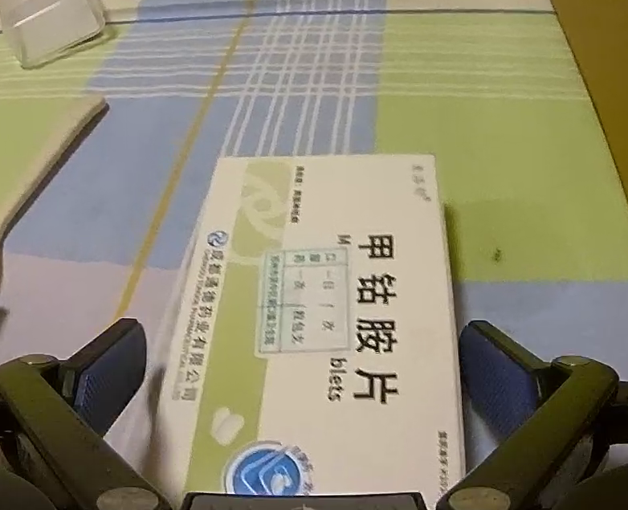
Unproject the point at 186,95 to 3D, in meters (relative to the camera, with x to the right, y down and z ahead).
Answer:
(-0.058, -0.072, 0.261)

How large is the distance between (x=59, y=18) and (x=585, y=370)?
13.44 inches

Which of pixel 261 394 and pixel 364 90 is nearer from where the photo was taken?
pixel 261 394

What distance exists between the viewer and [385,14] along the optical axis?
0.950 feet

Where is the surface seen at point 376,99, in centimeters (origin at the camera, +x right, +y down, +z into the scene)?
(2.6, -6.4, 24.5)

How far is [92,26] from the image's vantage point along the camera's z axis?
311mm

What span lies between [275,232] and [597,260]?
0.109 meters

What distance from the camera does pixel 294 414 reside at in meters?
0.118

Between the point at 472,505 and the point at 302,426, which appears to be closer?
the point at 472,505

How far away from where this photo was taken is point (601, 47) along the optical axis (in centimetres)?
21.1

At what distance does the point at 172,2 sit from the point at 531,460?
0.324m

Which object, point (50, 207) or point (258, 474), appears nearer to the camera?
point (258, 474)

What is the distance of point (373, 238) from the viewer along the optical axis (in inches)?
5.78

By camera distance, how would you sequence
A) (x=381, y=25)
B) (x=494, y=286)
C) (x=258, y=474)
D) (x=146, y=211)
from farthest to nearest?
(x=381, y=25), (x=146, y=211), (x=494, y=286), (x=258, y=474)

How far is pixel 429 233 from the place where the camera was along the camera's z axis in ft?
0.484

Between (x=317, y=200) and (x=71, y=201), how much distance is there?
0.117 metres

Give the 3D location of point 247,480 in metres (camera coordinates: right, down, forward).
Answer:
(-0.012, 0.044, 0.110)

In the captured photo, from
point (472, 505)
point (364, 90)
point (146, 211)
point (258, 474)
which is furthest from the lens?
point (364, 90)

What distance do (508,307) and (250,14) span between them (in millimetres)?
211

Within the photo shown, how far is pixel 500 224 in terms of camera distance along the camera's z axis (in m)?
0.197

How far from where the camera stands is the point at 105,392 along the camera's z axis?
11.1 centimetres

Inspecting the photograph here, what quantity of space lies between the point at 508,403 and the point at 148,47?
258mm

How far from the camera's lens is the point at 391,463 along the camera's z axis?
0.365 feet
